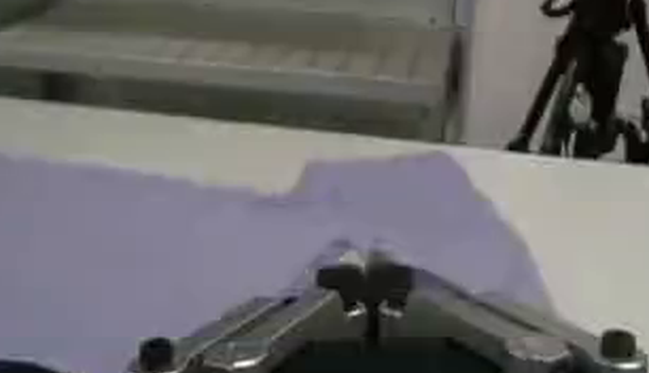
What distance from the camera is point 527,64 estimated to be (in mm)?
1432

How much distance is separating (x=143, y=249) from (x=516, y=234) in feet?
0.986

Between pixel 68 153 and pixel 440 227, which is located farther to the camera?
pixel 68 153

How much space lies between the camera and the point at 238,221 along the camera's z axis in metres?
0.602

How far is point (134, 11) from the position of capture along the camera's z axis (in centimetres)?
150.4

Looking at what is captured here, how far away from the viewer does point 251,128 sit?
0.780 m

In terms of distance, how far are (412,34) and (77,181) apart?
0.864 metres

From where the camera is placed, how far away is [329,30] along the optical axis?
54.48 inches

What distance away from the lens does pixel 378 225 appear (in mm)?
597

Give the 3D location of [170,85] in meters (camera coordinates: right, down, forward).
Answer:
(-0.343, -0.227, 1.574)

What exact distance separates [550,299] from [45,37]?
3.780ft

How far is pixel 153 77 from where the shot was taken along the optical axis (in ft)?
4.071

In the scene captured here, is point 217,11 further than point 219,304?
Yes

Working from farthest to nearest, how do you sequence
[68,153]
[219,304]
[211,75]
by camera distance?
[211,75] > [68,153] > [219,304]

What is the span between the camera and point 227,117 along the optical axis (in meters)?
1.608

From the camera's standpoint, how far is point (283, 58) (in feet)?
4.070

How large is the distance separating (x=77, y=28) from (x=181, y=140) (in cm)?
78.8

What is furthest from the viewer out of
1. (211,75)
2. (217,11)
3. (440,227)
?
(217,11)

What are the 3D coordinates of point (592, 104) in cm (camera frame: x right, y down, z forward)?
(43.1, -13.1, 110.7)

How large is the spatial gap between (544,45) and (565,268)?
38.13 inches

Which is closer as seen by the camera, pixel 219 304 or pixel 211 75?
pixel 219 304

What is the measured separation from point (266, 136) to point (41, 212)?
0.811ft

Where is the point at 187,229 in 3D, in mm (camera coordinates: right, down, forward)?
(-112, 35, 587)
